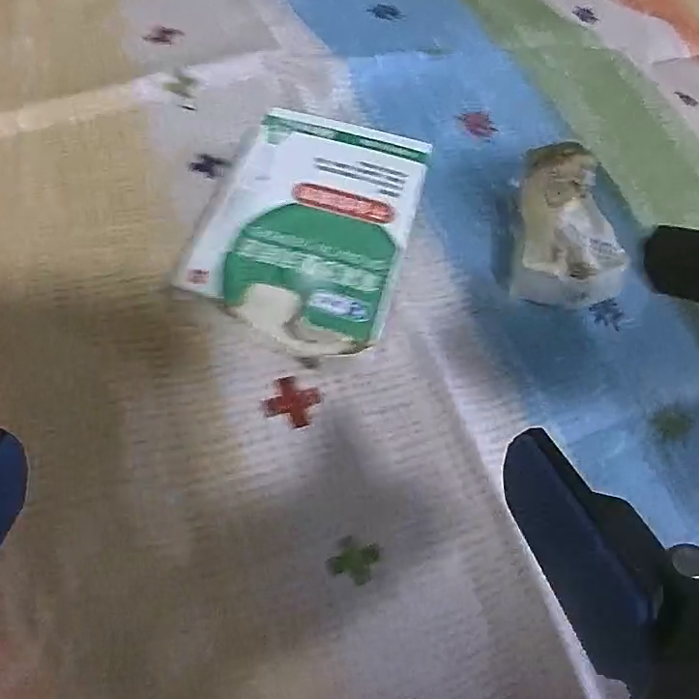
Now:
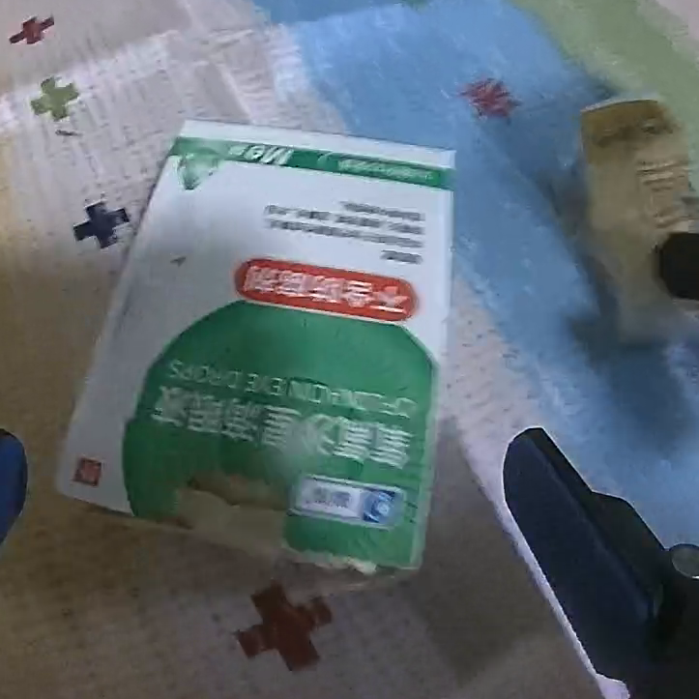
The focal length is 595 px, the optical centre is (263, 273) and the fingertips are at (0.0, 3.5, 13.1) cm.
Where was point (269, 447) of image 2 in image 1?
[302, 273]
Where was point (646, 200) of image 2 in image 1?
[551, 194]
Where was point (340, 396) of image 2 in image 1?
[344, 254]
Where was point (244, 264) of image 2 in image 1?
[298, 185]
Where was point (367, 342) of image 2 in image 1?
[363, 231]
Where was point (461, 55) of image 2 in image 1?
[465, 93]
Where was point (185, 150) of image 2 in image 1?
[271, 122]
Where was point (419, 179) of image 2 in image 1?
[408, 156]
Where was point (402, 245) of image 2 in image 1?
[391, 187]
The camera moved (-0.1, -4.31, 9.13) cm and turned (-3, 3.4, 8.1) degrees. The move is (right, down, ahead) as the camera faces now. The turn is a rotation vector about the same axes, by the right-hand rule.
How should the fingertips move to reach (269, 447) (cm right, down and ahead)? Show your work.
Same point in image 1: (302, 273)
Lens distortion: small
With the camera's turn undone = (302, 273) rotated by (3, -3.4, -8.1) degrees = (264, 239)
Disparity in y = 239 - 447 = -208 px
Pixels from centre = 239 - 273 = -34 px
Depth = (focal length * move down - pixels from centre * move ahead) / disparity = (595 * (-4.31) - (-34) * 9.13) / (-208) = (-2564.45 - (-310.42)) / (-208) = -2254.03 / (-208) = 10.8 cm
Right of the camera = (x - centre x) * depth / focal length = (269 - 263) * 10.8 / 595 = 0.1 cm
Down from the camera = (y - centre y) * depth / focal length = (447 - 273) * 10.8 / 595 = 3.2 cm
From the fingertips = (right, down, depth) - fingertips = (0.1, 3.2, 10.8) - (0.0, 3.5, 13.1) = (0.1, -0.3, -2.3) cm
Between the fingers? yes
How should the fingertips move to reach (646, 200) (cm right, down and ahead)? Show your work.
Same point in image 1: (551, 194)
Lens distortion: too large to triangulate
Estimated depth: about 13.8 cm
Right of the camera: about 10.5 cm
Down from the camera: about -2.0 cm
From the fingertips = (right, down, depth) - fingertips = (10.5, -2.0, 13.8) - (0.0, 3.5, 13.1) = (10.5, -5.5, 0.7) cm
Between the fingers? no
